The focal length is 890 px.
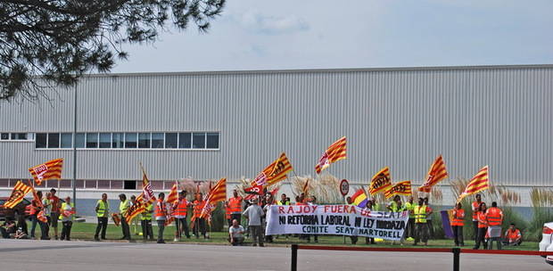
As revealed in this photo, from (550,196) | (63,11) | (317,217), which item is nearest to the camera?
(63,11)

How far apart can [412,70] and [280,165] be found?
67.3 ft

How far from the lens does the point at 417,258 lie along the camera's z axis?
20.7 m

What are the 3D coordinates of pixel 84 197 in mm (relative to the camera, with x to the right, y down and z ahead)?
(-11797, 3805, 54438)

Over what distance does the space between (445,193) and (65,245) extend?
28958mm

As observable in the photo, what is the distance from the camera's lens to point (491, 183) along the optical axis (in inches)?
1366

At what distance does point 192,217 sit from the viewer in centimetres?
3253

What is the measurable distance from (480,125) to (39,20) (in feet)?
112

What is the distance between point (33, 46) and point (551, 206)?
20.0 meters

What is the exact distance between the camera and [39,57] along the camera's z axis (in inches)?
741

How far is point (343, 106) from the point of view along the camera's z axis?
5078cm

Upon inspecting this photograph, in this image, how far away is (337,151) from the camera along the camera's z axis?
3128cm

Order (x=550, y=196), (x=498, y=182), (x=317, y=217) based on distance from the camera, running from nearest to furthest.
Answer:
(x=317, y=217)
(x=550, y=196)
(x=498, y=182)

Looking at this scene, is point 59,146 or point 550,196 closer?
point 550,196

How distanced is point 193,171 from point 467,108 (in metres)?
16.4

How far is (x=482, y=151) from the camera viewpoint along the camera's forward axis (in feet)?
158

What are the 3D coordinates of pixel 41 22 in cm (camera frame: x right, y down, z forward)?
(-480, -230, 1811)

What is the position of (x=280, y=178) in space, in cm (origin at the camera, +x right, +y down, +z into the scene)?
(14, 151, 3091)

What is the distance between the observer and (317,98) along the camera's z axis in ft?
168

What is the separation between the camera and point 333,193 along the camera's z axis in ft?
126

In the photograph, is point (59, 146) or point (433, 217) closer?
point (433, 217)

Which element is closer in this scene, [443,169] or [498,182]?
[443,169]

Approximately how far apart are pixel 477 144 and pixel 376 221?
2329cm
